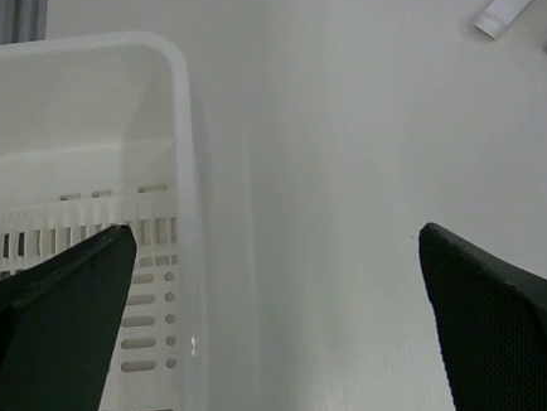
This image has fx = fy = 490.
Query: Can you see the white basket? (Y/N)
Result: Y
